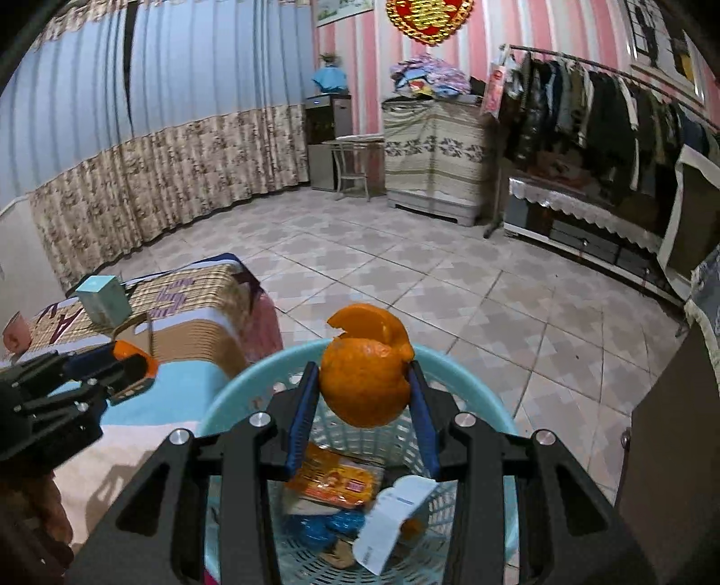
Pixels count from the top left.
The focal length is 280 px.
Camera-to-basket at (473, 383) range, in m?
0.20 meters
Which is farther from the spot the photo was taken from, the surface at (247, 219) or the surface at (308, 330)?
the surface at (247, 219)
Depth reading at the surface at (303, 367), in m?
0.24 meters
